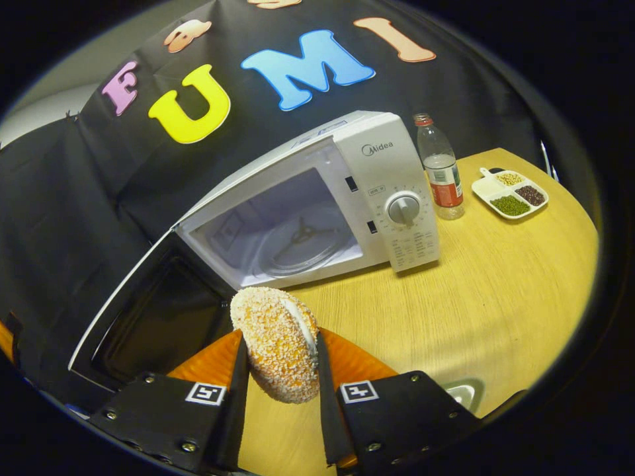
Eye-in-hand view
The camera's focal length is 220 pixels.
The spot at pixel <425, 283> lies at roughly 11 inches from the camera.
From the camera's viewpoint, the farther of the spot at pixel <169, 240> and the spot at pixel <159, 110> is the spot at pixel <159, 110>.
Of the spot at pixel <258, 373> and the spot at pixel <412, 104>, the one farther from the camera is the spot at pixel <412, 104>.
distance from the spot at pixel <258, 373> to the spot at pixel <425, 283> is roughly 11 inches
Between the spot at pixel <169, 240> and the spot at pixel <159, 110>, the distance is 26 inches.
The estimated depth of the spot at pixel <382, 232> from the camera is 10 inches.
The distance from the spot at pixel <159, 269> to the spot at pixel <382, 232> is 13 inches.
